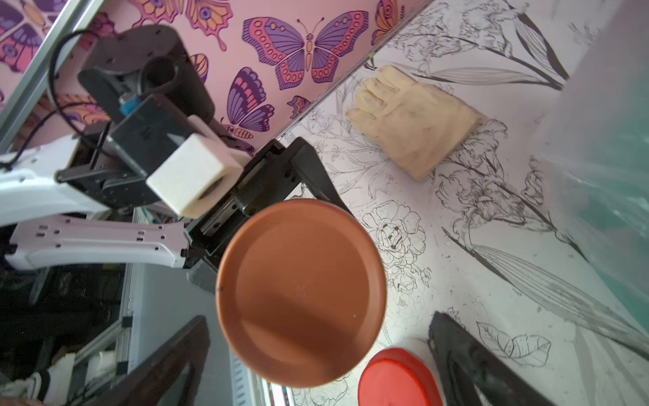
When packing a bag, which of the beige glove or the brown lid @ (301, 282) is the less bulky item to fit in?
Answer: the brown lid
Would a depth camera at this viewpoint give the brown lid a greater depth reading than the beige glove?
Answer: no
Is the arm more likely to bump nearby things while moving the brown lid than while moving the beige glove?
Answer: no
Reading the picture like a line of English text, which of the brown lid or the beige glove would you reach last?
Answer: the beige glove
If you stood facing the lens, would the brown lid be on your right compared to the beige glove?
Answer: yes
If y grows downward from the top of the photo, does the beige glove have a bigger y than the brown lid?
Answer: no
